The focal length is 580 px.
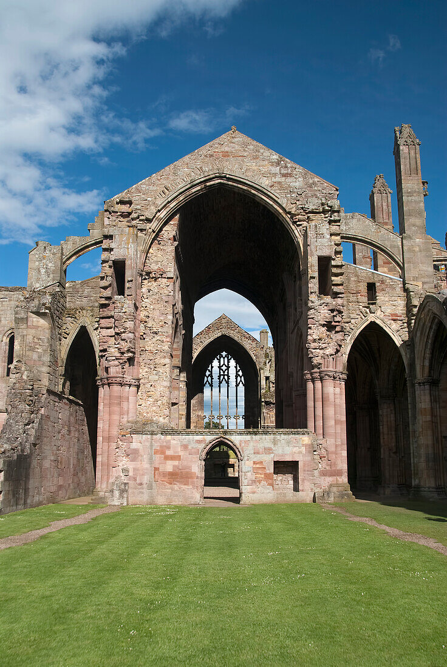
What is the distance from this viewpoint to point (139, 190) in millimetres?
20328

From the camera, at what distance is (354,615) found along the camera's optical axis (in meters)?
5.46

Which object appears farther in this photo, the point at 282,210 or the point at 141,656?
the point at 282,210

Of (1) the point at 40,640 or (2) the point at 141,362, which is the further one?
(2) the point at 141,362

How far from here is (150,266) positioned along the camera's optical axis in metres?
20.0

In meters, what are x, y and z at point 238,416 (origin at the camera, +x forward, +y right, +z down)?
(38.97, 1.00, 5.58)

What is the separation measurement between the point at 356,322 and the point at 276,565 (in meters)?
14.2

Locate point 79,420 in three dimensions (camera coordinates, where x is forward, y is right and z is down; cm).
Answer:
(2070, -516, 312)

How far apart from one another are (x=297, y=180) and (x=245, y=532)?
1368cm

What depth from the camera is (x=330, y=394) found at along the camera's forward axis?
18266 mm

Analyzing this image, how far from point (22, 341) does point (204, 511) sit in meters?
8.16

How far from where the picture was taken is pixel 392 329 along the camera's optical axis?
20703mm

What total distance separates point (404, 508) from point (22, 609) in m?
12.4

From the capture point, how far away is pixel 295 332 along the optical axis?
23.2 meters

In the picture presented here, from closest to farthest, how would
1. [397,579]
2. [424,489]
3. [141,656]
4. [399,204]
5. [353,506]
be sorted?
1. [141,656]
2. [397,579]
3. [353,506]
4. [424,489]
5. [399,204]

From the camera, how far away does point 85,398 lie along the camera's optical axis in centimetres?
2566

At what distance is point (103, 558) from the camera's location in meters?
8.18

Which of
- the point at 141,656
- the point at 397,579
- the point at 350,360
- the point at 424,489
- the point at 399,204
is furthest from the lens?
the point at 350,360

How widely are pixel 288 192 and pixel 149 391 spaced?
8.48 m

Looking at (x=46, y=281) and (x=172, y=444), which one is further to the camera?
(x=46, y=281)

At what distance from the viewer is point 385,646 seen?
4.77 metres

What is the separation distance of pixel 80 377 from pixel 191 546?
17345 mm

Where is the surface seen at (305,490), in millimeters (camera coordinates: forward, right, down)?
(16359, 2308, 4435)
